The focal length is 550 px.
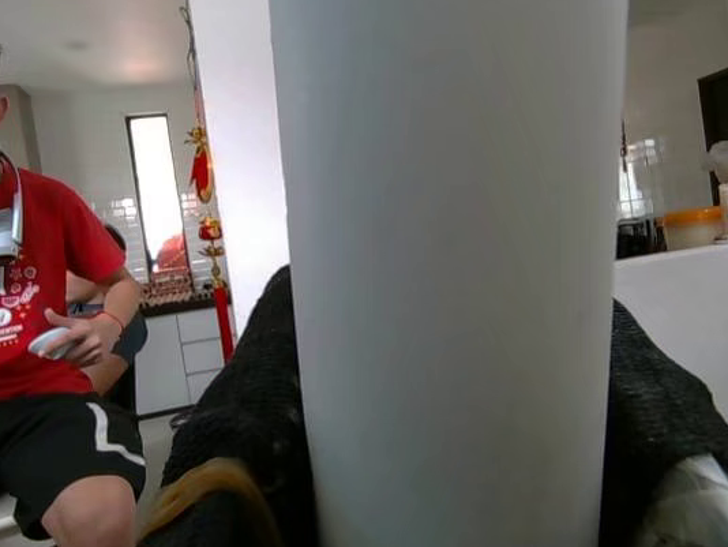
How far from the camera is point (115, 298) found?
112.1cm

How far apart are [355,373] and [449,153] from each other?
0.024 m

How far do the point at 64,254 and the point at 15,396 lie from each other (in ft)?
0.932

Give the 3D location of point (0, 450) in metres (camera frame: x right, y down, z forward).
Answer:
(-0.648, 0.316, 1.011)

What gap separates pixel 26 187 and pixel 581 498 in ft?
4.023

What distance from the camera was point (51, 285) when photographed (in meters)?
1.100

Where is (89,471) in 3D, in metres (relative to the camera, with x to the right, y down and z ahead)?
(-0.452, 0.325, 0.929)

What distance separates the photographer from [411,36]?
54 millimetres

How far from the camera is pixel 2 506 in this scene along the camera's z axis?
3.240ft

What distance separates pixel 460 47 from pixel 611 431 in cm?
4.3

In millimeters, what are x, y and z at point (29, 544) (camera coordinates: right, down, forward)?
(-564, 457, 961)

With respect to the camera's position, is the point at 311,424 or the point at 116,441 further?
the point at 116,441

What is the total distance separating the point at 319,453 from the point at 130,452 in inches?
42.25

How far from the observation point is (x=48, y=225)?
109.3 cm

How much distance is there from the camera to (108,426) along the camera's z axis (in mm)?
1030

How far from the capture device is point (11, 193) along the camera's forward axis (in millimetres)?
1036

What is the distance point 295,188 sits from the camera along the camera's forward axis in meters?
0.061

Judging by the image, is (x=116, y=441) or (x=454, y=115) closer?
(x=454, y=115)

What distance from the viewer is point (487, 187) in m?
0.056

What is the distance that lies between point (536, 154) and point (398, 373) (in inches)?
1.02
